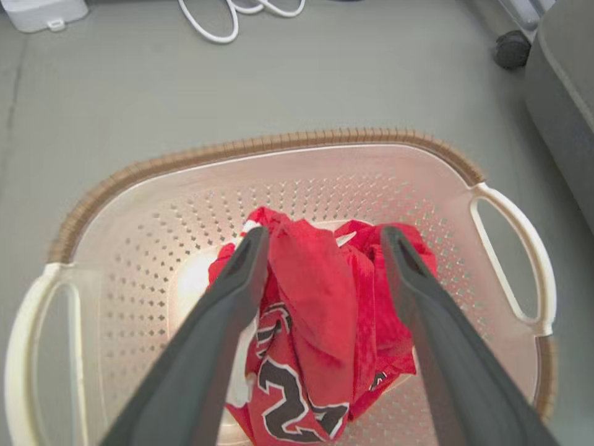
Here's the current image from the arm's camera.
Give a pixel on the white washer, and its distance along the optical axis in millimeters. no white washer visible
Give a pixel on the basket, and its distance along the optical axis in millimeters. <249, 147>, 208 millimeters
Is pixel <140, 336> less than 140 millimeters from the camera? nope
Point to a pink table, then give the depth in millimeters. no pink table in this image
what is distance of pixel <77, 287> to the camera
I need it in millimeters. 200 millimeters
